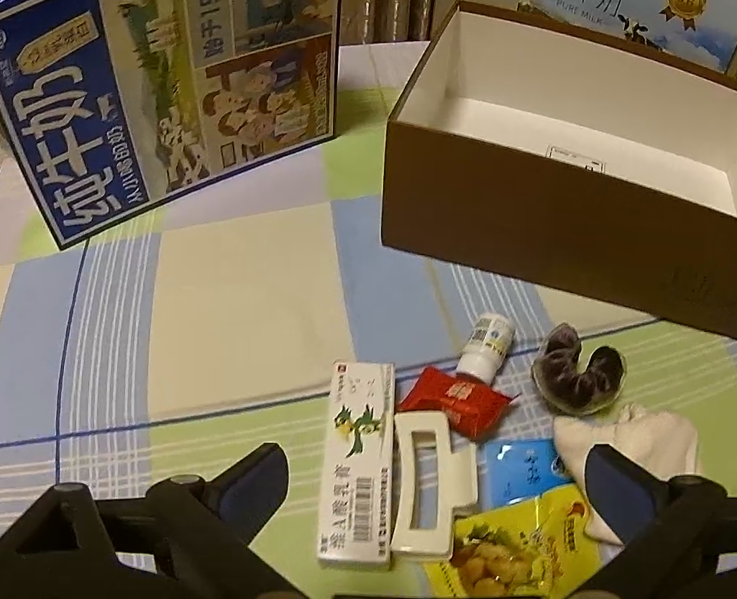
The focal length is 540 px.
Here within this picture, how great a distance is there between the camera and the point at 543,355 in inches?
12.80

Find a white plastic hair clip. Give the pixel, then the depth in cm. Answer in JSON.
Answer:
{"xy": [431, 492], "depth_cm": 28.7}

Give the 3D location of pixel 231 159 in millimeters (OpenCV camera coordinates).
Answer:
(-120, -121, 448)

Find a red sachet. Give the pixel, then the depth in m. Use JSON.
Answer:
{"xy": [456, 400], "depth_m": 0.313}

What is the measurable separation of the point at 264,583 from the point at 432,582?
9.26 inches

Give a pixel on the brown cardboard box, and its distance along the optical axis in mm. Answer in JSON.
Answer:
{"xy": [602, 246], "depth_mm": 343}

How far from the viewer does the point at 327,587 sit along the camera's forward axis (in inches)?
10.55

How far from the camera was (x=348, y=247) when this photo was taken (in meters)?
0.415

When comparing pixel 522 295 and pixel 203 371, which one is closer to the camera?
pixel 203 371

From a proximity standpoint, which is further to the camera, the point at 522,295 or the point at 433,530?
the point at 522,295

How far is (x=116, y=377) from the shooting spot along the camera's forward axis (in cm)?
34.3

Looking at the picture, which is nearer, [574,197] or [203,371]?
[574,197]

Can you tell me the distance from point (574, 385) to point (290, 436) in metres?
0.178

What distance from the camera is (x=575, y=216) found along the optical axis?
0.332 metres

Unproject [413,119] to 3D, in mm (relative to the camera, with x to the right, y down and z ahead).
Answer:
(33, -141, 405)

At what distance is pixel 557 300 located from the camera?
1.282ft

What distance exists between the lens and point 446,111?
532mm

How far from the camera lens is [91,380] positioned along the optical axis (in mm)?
340

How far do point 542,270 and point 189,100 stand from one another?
297 millimetres

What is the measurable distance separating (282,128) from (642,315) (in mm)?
339
